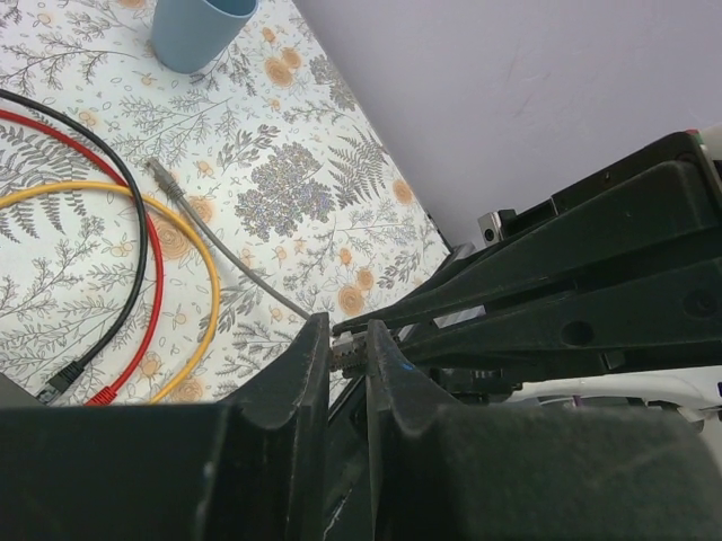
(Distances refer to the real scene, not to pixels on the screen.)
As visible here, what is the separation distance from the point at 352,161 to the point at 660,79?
370mm

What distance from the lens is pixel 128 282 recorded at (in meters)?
0.37

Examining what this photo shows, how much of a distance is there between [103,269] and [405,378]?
34.3 centimetres

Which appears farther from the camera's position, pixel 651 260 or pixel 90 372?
pixel 90 372

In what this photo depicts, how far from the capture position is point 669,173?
4.85 inches

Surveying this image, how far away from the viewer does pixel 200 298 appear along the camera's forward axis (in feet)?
1.34

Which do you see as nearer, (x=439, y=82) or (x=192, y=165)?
(x=192, y=165)

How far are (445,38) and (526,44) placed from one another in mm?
106

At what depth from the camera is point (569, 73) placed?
0.53 m

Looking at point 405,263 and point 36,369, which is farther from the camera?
point 405,263

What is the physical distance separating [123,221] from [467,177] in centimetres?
48.4

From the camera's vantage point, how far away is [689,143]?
127 millimetres

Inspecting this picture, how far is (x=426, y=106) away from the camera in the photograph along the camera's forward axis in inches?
25.33

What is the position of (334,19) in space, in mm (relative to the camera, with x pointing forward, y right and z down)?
(646, -26, -375)

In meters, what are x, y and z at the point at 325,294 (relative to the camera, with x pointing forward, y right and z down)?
(0.508, -0.031, 0.023)

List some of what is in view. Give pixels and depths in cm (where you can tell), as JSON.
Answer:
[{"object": "grey plug", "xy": [348, 349], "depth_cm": 15.2}, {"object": "grey cable", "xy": [232, 257]}]

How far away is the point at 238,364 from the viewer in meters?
0.41

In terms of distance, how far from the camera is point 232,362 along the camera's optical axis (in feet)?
1.35
